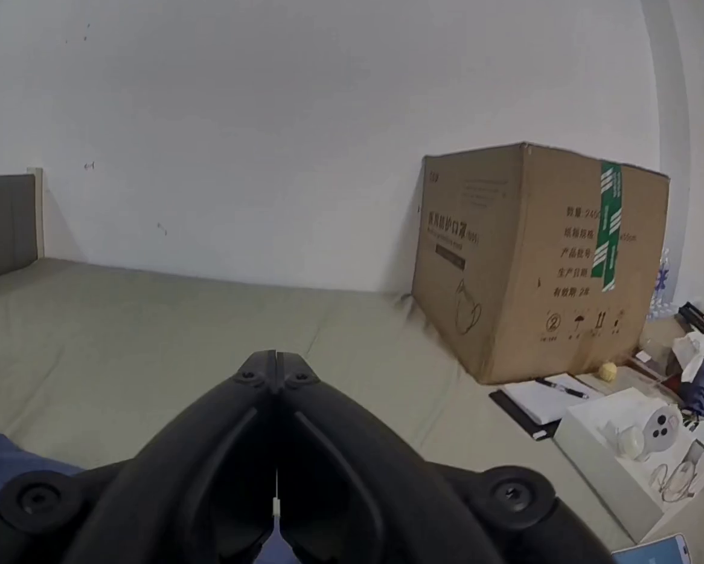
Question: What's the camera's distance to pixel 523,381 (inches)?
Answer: 28.4 inches

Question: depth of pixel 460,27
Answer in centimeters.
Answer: 102.7 centimeters

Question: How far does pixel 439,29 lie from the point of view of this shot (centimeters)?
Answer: 102.1 centimeters

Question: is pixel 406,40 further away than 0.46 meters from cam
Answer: yes

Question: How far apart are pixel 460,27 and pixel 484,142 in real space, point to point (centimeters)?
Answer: 45.1 centimeters

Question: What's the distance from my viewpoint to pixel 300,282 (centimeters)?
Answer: 122.7 centimeters

